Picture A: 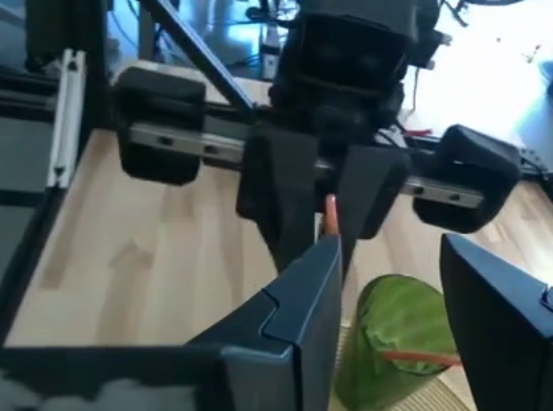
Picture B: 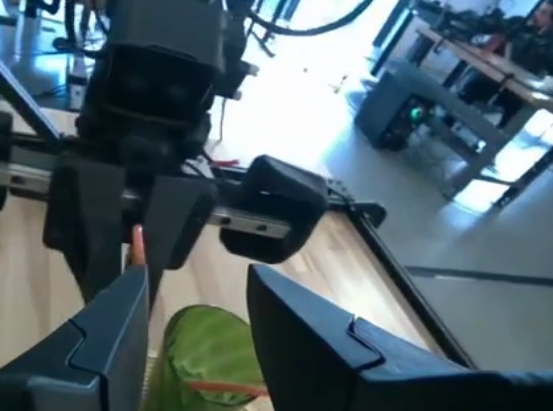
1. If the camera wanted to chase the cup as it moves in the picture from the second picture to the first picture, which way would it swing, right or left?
right
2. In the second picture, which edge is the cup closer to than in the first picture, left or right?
left
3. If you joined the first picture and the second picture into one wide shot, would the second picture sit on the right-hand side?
yes
